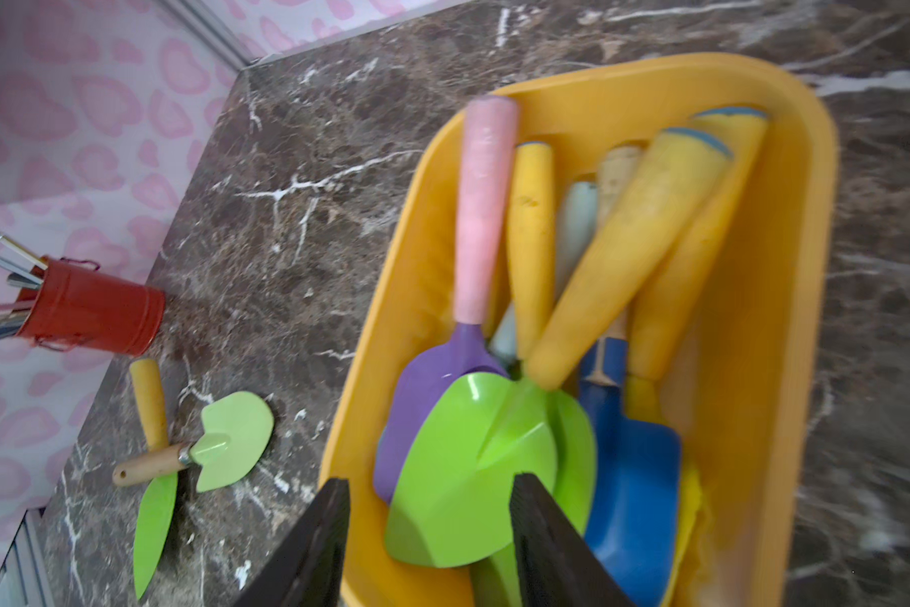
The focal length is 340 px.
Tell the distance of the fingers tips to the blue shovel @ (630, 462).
Approximately 10 centimetres.
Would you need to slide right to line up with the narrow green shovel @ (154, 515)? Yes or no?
no
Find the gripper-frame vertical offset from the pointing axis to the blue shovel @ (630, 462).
Go 3 centimetres down.
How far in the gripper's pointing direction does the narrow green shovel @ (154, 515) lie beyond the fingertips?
Estimated 14 centimetres.
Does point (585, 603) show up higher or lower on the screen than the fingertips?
In the image, point (585, 603) appears lower than the fingertips.
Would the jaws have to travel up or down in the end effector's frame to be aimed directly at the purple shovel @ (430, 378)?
Shift down.
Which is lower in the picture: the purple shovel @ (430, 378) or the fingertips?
In the picture, the fingertips appear lower than the purple shovel @ (430, 378).
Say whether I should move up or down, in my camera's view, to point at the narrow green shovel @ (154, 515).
Looks like down.
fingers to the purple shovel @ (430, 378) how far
Roughly 10 centimetres.
